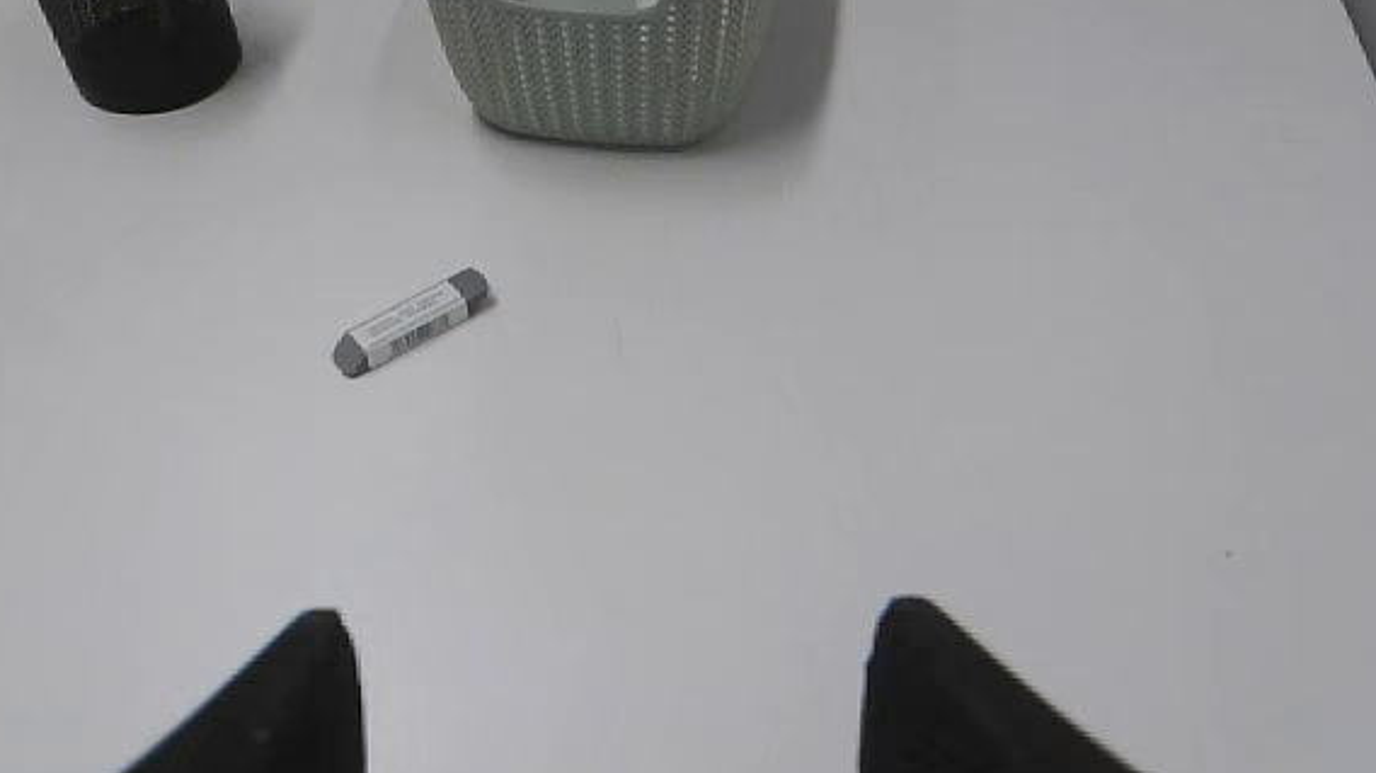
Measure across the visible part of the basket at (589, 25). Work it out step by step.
True size ≈ 13.5 cm
Opposite edges: (437, 29), (766, 29)
Size in the image = 766 - 437 = 329 px
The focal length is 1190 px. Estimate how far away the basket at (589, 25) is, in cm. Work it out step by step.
Distance = focal length * true size / size in the image = 1190 * 13.5 / 329 = 48.8 cm
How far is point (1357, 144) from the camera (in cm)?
50.4
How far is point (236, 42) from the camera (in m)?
0.56
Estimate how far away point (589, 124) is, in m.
0.51
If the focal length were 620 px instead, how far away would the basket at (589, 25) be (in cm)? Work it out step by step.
Distance = focal length * true size / size in the image = 620 * 13.5 / 329 = 25.4 cm
